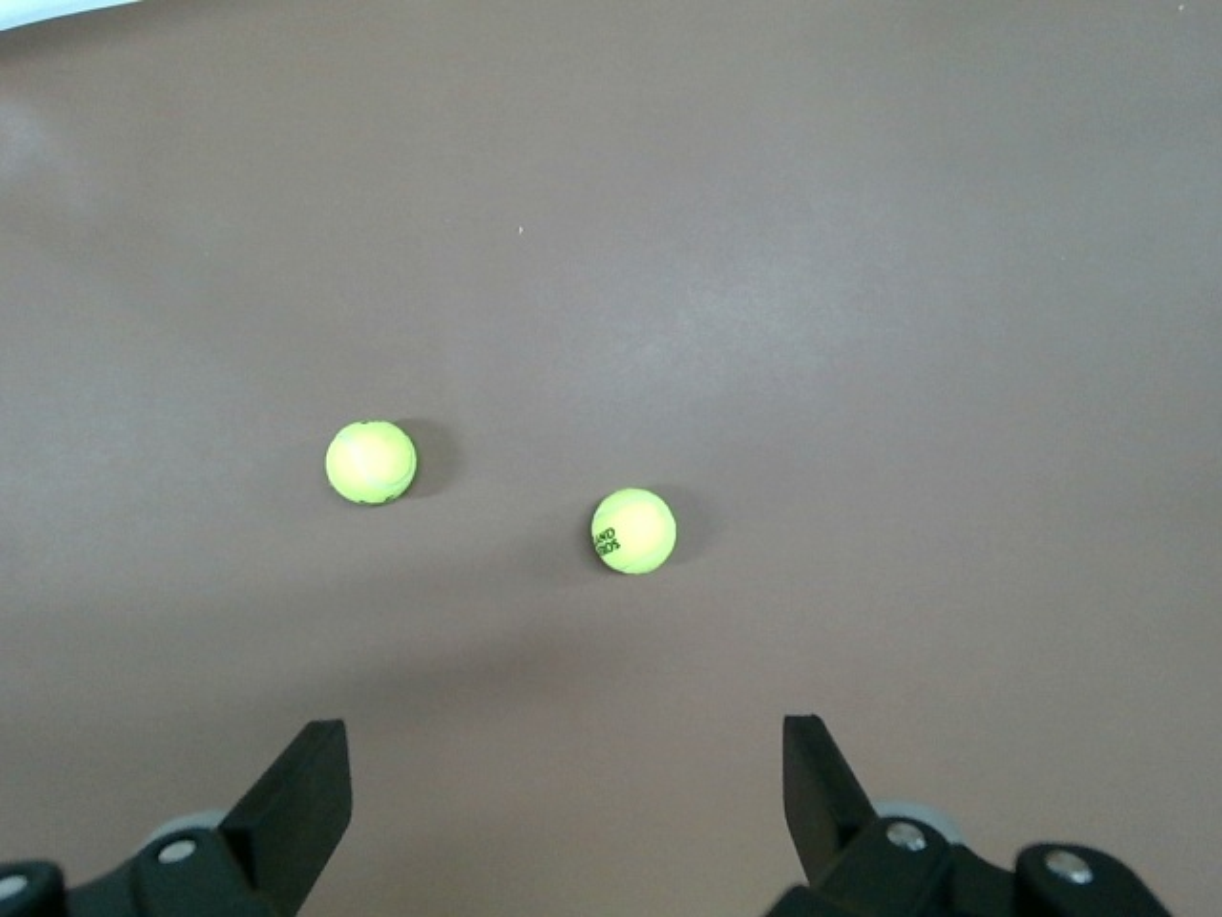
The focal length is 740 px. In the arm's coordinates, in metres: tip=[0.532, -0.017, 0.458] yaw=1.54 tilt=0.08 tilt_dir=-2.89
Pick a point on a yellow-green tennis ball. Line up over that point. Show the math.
Yellow-green tennis ball: at (634, 524)
Where the gripper would land: (608, 517)
Gap right in the image: about 0.020 m
Gap up in the image: about -0.004 m
Image right, in the arm's axes = (cos(yaw), sin(yaw)) = (cos(1.54), sin(1.54)) = (0.031, 1.000)
Image up, in the arm's axes = (-sin(yaw), cos(yaw)) = (-1.000, 0.031)
Move = gap right * image right + gap up * image up = 0.020 * (0.031, 1.000) + (-0.004) * (-1.000, 0.031) = (0.005, 0.020) m
New position = tip + move = (0.532, -0.017) + (0.005, 0.020) = (0.537, 0.003) m
Distance to move = sqrt(0.005^2 + 0.020^2) = 0.021 m
Lined up before moving (within 0.02 m)? 0.021 >= 0.02, so no
